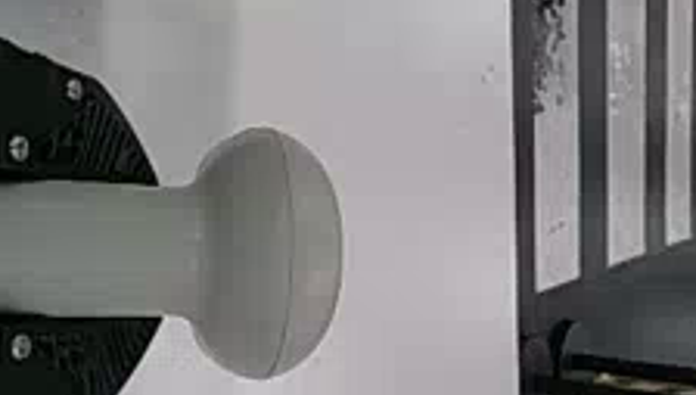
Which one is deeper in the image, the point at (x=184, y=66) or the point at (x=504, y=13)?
I'd go with the point at (x=504, y=13).

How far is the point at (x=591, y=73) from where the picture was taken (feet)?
I'd say 8.9ft.

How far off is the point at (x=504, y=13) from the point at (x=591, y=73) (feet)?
My estimate is 7.9ft.

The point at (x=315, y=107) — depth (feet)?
That's 1.1ft.

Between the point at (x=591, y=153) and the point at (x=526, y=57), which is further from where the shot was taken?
The point at (x=591, y=153) lies farther out.

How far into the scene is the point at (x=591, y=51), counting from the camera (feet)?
It's roughly 8.9ft from the lens.

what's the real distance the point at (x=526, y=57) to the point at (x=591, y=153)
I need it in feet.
The distance is about 2.2ft.

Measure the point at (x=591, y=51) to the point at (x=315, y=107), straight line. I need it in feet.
Roughly 8.6ft in a straight line.

